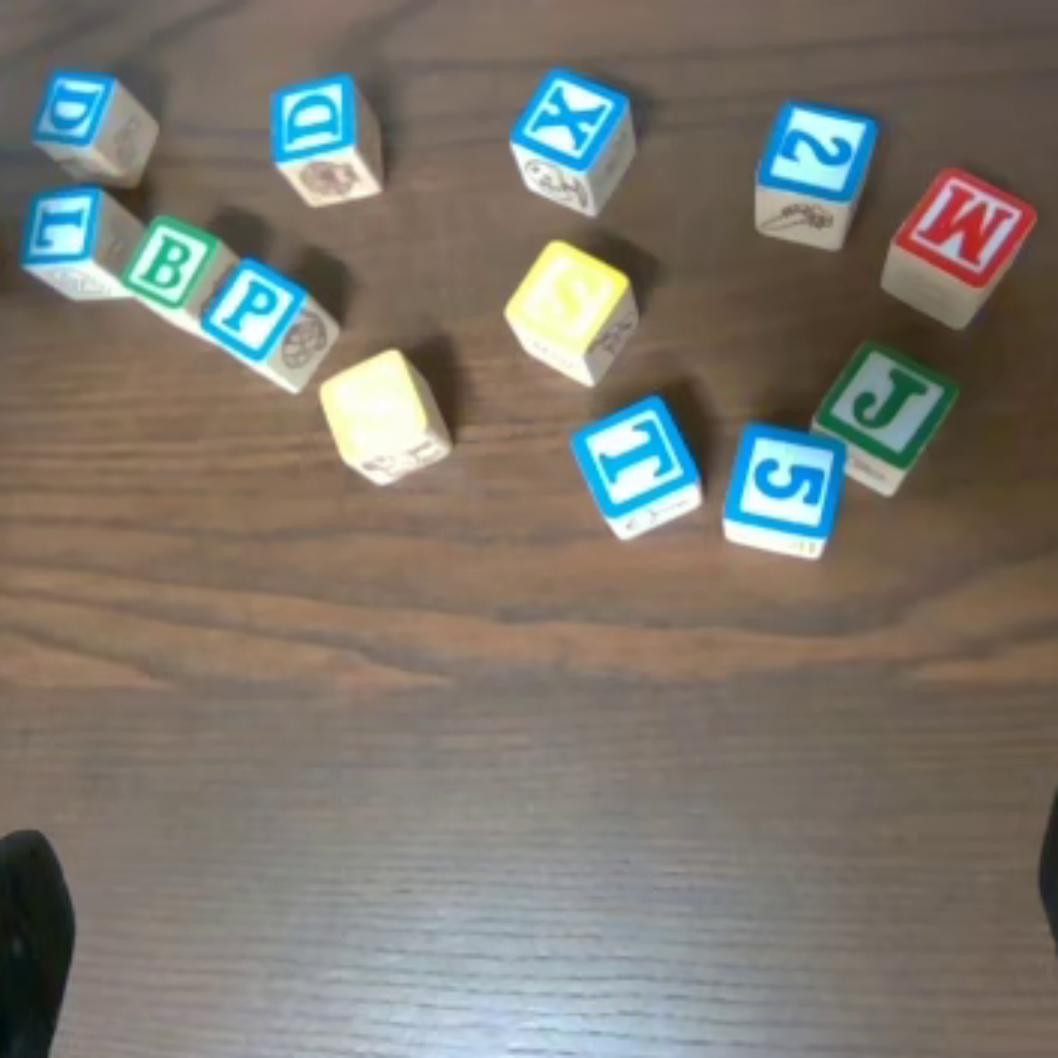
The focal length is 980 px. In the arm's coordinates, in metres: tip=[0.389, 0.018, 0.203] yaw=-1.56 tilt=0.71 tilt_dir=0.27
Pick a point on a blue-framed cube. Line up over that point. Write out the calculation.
Blue-framed cube: at (630, 448)
Where the gripper would land: (674, 824)
Offset right in the picture ≈ -0.007 m
Offset up in the picture ≈ 0.108 m
Picture right, in the arm's axes = (cos(yaw), sin(yaw)) = (cos(-1.56), sin(-1.56)) = (0.011, -1.000)
Picture up, in the arm's axes = (-sin(yaw), cos(yaw)) = (1.000, 0.011)
Move = offset right × picture right + offset up × picture up = -0.007 × (0.011, -1.000) + 0.108 × (1.000, 0.011) = (0.108, 0.008) m
Target = tip + move = (0.389, 0.018) + (0.108, 0.008) = (0.497, 0.026) m
Length of the move = √(0.108² + 0.008²) = 0.108 m
Lined up already (within 0.02 m)? 0.108 ≥ 0.02, so no
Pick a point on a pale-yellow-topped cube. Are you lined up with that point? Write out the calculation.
Pale-yellow-topped cube: at (376, 400)
Where the gripper would land: (674, 824)
Offset right in the picture ≈ -0.088 m
Offset up in the picture ≈ 0.130 m
Picture right, in the arm's axes = (cos(yaw), sin(yaw)) = (cos(-1.56), sin(-1.56)) = (0.011, -1.000)
Picture up, in the arm's axes = (-sin(yaw), cos(yaw)) = (1.000, 0.011)
Move = offset right × picture right + offset up × picture up = -0.088 × (0.011, -1.000) + 0.130 × (1.000, 0.011) = (0.129, 0.089) m
Target = tip + move = (0.389, 0.018) + (0.129, 0.089) = (0.518, 0.107) m
Length of the move = √(0.129² + 0.089²) = 0.157 m
Lined up (within 0.02 m)? 0.157 ≥ 0.02, so no
